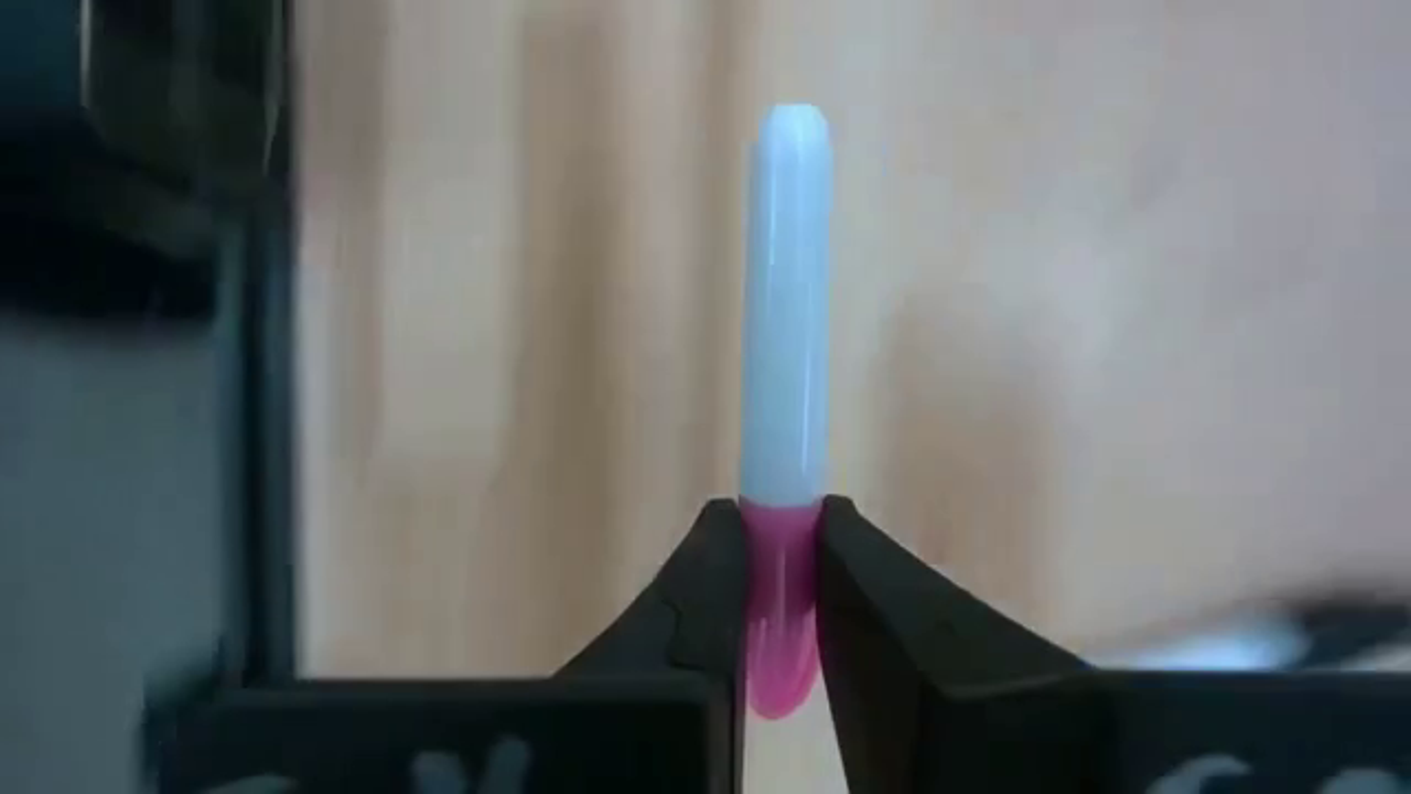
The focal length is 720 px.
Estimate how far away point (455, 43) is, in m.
0.167
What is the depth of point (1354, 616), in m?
0.151
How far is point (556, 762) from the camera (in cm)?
3.7
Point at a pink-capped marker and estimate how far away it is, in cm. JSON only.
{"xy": [777, 596], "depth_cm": 9.5}
